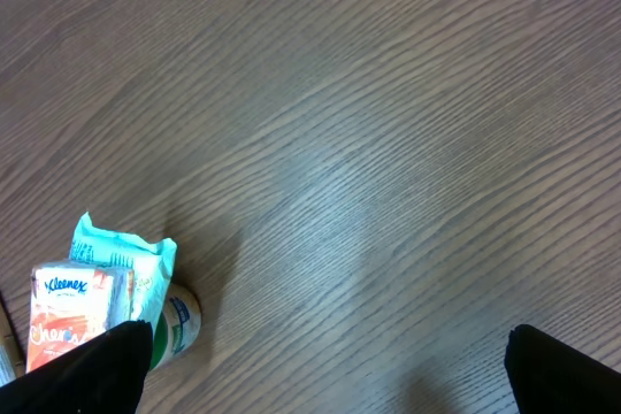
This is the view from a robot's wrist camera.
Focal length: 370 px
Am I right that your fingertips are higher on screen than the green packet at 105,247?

No.

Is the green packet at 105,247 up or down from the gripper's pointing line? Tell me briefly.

Go down.

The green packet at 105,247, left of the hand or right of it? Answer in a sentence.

The side of the gripper that the green packet at 105,247 is on is the left.

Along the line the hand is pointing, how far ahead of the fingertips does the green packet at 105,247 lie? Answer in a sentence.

Ignoring sideways offset, the green packet at 105,247 is ahead of the fingertips along the gripper's axis by 14.5 cm.

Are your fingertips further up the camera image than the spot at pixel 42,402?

Yes.

